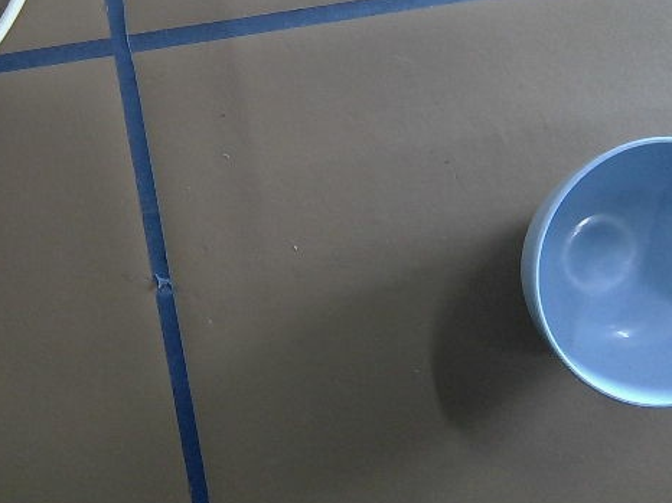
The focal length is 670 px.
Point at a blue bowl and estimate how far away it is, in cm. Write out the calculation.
Position in the image: (635, 270)
Edge pixels: (621, 146), (621, 399)
Size in the image = 399 - 146 = 253 px
Actual size ≈ 12.6 cm
Distance from the camera = focal length × actual size / size in the image = 670 × 12.6 / 253 = 33.4 cm
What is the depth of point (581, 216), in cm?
36.4
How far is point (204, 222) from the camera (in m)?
0.368
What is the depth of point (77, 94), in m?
0.362
